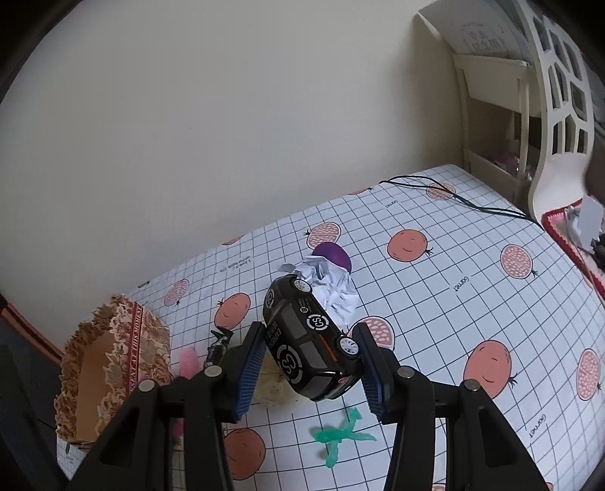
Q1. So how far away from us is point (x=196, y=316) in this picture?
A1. 0.370 metres

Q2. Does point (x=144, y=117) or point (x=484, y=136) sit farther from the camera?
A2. Point (x=484, y=136)

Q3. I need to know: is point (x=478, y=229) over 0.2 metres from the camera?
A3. Yes

